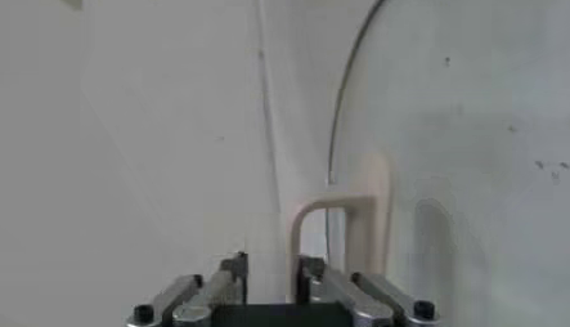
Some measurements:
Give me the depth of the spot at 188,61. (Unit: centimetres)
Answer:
The depth is 56.8 centimetres.
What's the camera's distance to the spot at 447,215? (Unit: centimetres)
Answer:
It's about 22.5 centimetres away.
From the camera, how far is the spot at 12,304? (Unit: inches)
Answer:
22.7 inches from the camera.
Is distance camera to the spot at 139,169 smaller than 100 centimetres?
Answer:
yes
